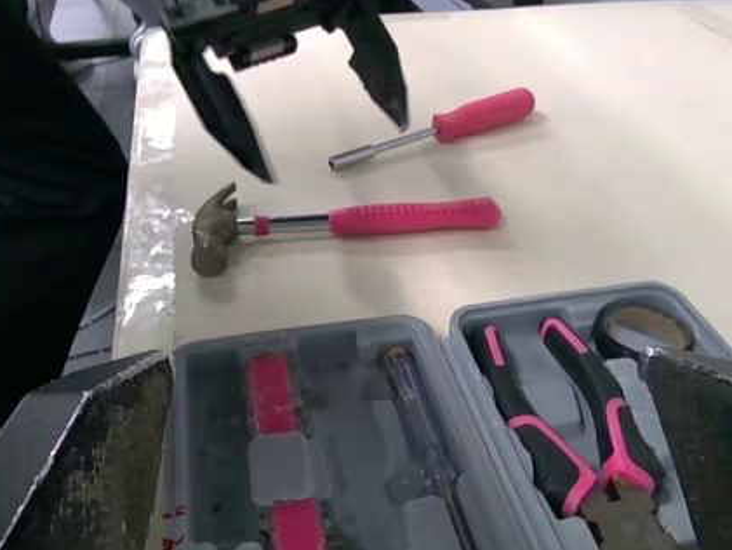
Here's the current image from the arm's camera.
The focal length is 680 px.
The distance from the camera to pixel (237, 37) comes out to 12.8 in.
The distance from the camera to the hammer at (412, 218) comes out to 15.5 in.
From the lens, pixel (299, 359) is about 11.8 in away.
